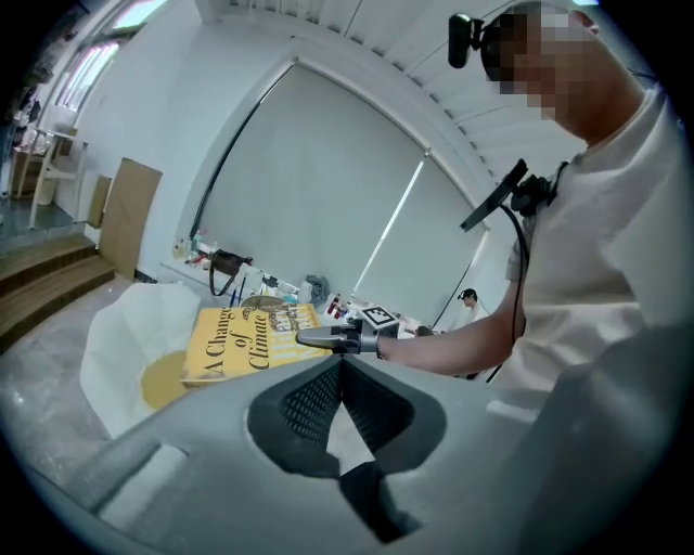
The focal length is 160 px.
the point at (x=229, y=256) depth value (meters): 1.27
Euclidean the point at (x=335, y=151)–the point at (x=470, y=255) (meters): 2.33
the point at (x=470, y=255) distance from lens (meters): 2.15
